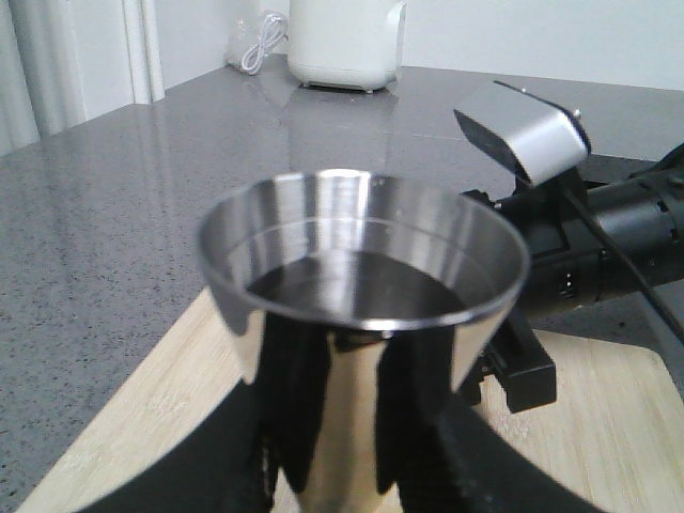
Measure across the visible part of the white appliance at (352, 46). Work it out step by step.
True span ≈ 19.7 cm
Endpoints: (289, 46), (398, 46)
Span in pixels = 398 - 289 = 109 px
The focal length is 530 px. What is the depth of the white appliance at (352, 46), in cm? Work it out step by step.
Distance from the camera = focal length · true span / span in pixels = 530 · 19.7 / 109 = 95.8 cm
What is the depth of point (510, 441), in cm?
24.2
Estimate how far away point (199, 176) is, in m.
0.560
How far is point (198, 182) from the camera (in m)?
0.545
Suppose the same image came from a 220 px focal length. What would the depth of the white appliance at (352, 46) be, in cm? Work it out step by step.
Distance from the camera = focal length · true span / span in pixels = 220 · 19.7 / 109 = 39.8 cm
